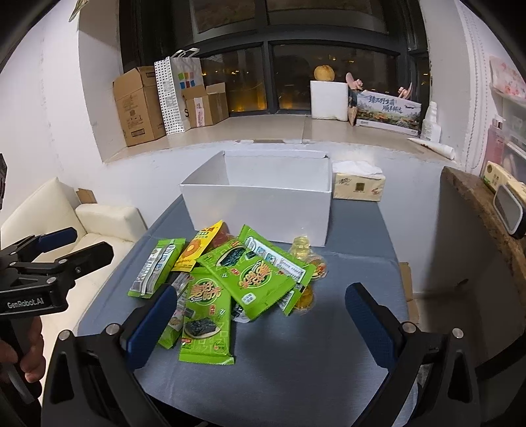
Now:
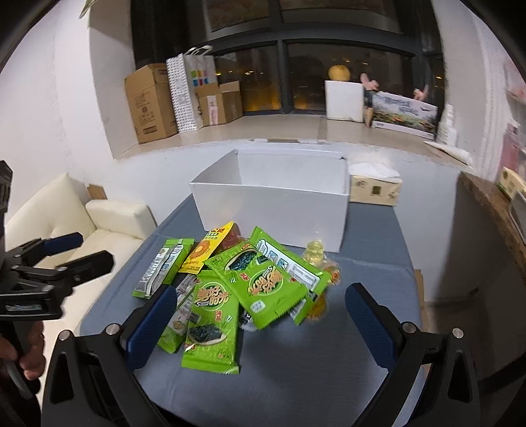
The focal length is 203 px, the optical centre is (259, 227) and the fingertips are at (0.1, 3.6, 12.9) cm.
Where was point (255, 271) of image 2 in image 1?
[244, 266]
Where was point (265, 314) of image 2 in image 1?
[256, 305]
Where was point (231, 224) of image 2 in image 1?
[220, 223]
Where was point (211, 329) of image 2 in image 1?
[206, 323]
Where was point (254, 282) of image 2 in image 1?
[245, 276]
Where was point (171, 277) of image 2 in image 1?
[165, 275]
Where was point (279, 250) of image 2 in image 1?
[266, 246]
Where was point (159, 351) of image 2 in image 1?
[157, 348]
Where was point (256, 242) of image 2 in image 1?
[245, 239]
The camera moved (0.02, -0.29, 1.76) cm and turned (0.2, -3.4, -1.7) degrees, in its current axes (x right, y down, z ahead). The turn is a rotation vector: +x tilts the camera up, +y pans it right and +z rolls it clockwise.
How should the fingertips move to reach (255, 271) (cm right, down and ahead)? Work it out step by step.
Same point in image 1: (244, 266)
Lens distortion: small
Corrected for the turn = (244, 266) rotated by (-0.2, 3.4, 1.7) degrees = (255, 266)
Parallax in y = 266 - 271 = -5 px, too small to triangulate
Depth ~ 26.7 cm
Right of the camera ~ -0.6 cm
Down from the camera ~ 6.0 cm
From the fingertips = (right, down, depth) - fingertips = (-0.6, 6.0, 26.7) - (0.1, 3.6, 12.9) = (-0.7, 2.4, 13.8) cm
Between the fingers? no
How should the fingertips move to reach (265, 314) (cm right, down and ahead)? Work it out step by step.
Same point in image 1: (256, 305)
Lens distortion: small
Corrected for the turn = (256, 305) rotated by (-0.2, 3.4, 1.7) degrees = (266, 306)
Parallax in y = 306 - 314 = -8 px, too small to triangulate
Depth ~ 21.5 cm
Right of the camera ~ 0.7 cm
Down from the camera ~ 9.9 cm
From the fingertips = (right, down, depth) - fingertips = (0.7, 9.9, 21.5) - (0.1, 3.6, 12.9) = (0.6, 6.3, 8.6) cm
Between the fingers? no
